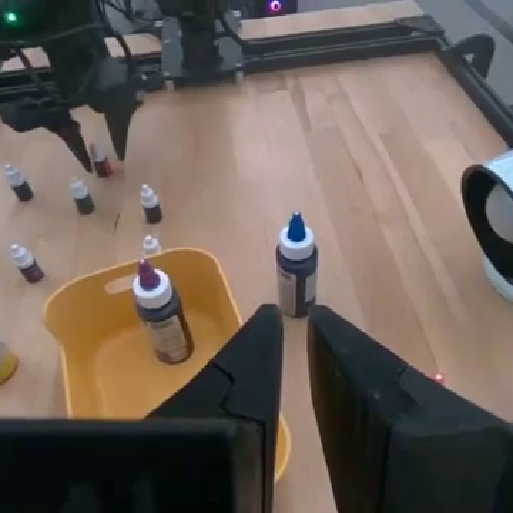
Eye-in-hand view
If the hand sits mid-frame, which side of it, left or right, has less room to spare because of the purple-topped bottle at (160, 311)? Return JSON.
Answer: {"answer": "left"}
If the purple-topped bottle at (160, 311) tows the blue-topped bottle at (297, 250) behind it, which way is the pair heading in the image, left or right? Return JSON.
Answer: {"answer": "left"}
